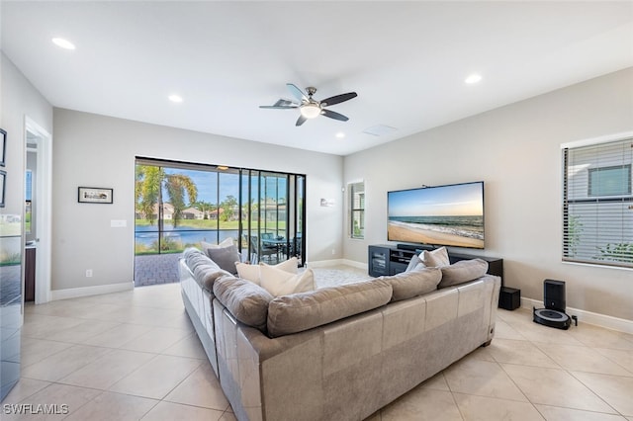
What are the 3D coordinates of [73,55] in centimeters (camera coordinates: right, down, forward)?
(-245, -156, 271)

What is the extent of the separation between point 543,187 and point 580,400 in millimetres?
2623

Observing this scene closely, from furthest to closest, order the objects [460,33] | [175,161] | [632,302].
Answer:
[175,161], [632,302], [460,33]

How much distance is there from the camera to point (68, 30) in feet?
7.65

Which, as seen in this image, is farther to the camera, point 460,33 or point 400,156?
point 400,156

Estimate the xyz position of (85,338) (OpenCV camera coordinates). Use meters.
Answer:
(-2.37, 1.31, 2.75)

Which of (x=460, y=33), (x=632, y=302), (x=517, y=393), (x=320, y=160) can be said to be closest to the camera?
(x=517, y=393)

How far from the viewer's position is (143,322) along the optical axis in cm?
317

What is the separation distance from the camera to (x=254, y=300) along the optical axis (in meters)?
1.40

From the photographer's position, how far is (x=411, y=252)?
4.82m

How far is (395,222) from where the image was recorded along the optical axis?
5.43m

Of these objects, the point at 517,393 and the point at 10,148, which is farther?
the point at 10,148

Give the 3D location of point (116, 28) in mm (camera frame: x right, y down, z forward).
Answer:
(-1720, -1567, 2305)

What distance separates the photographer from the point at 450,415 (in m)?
1.71

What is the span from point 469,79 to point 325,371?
342 centimetres

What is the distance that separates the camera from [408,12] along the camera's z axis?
2.12 meters

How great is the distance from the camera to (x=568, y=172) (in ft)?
11.0

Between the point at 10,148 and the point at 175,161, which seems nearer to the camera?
the point at 10,148

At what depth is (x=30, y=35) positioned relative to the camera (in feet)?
7.82

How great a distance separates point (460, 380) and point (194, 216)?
8159 mm

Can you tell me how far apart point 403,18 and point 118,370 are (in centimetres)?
371

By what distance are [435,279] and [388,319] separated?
65cm

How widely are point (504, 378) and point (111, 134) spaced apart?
5938mm
